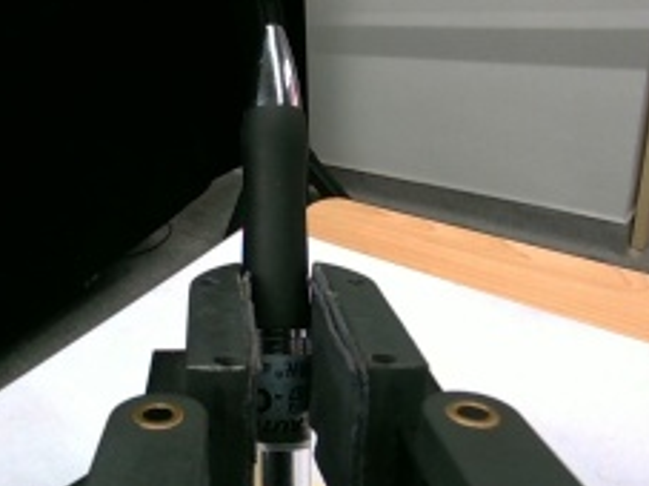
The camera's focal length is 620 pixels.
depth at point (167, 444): 6 centimeters
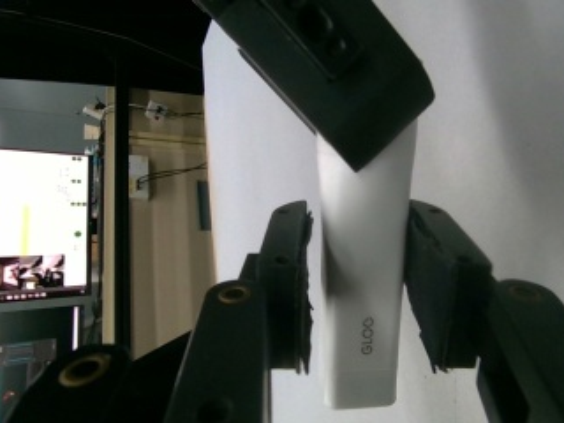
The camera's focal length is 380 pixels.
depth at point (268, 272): 8 centimeters
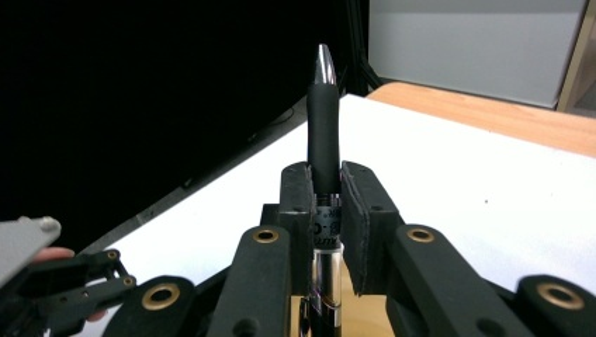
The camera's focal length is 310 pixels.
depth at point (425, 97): 44 centimeters
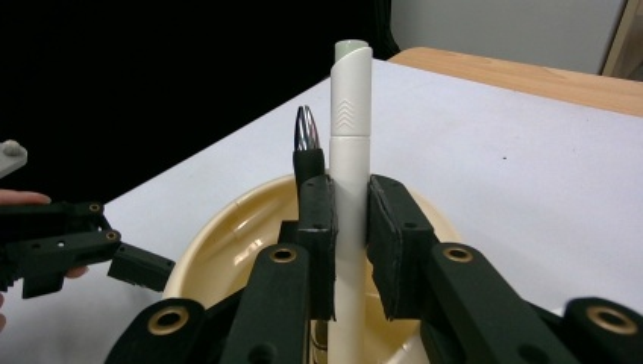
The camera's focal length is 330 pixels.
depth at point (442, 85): 35 centimeters
